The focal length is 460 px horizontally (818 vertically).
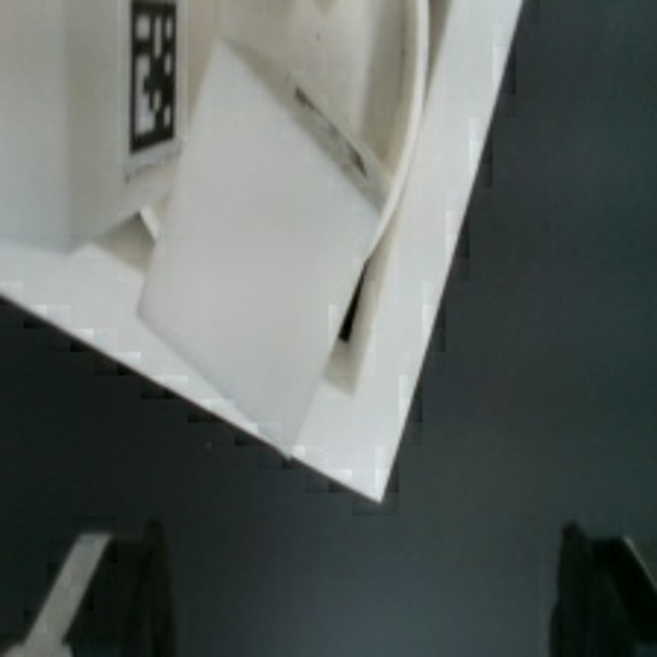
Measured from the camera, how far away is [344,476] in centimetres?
17.5

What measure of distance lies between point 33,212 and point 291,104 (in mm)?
52

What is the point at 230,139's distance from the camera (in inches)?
3.45

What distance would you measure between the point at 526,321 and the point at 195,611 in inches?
6.59

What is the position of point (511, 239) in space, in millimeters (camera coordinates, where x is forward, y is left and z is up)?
(190, -73, 19)

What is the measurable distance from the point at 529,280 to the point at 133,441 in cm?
17.2

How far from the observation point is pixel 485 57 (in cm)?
14.6

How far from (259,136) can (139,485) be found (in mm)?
149

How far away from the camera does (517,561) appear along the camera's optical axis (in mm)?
222

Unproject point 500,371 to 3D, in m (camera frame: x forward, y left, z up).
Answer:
(0.202, -0.072, -0.012)

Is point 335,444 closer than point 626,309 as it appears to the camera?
Yes

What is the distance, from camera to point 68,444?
19.8 cm

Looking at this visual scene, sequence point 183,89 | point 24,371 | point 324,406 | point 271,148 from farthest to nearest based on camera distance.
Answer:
point 24,371 → point 324,406 → point 183,89 → point 271,148

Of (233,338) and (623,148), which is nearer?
(233,338)

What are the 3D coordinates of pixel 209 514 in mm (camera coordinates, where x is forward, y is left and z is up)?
(209, 56, -49)

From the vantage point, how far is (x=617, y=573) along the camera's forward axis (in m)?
0.073

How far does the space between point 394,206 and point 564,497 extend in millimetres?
125

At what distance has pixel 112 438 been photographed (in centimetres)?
19.9

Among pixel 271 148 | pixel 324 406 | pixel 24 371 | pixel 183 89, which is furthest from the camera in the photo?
pixel 24 371

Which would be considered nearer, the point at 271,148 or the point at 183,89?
the point at 271,148

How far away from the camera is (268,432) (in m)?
0.100

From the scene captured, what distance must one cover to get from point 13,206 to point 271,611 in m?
0.163

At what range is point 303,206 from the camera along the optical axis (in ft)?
0.298
